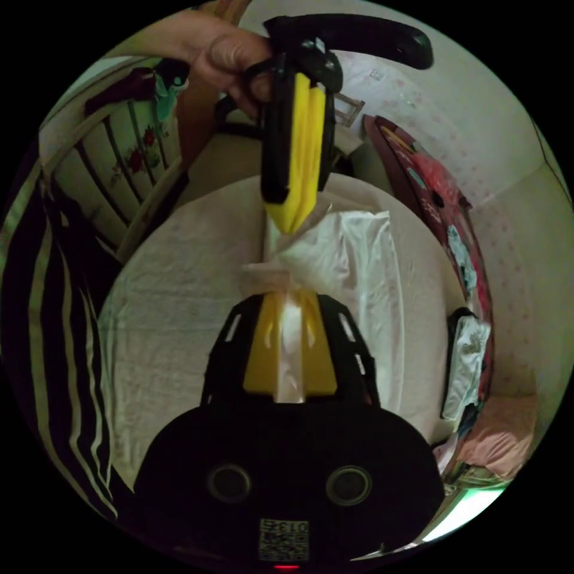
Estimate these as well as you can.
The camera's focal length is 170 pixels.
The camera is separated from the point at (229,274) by 20.2 cm.
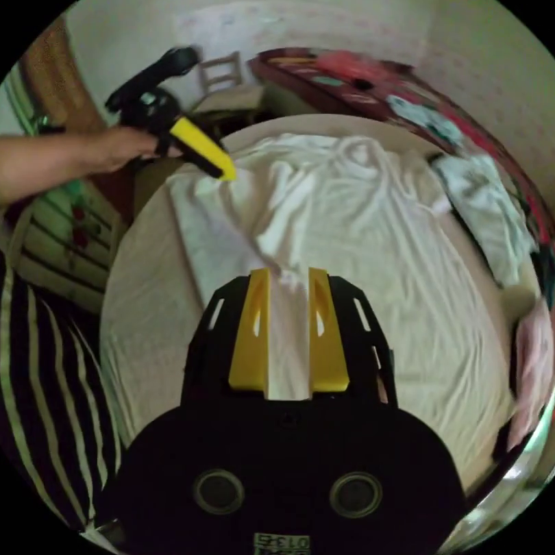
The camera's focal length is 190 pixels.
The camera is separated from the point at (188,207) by 30.0 cm.
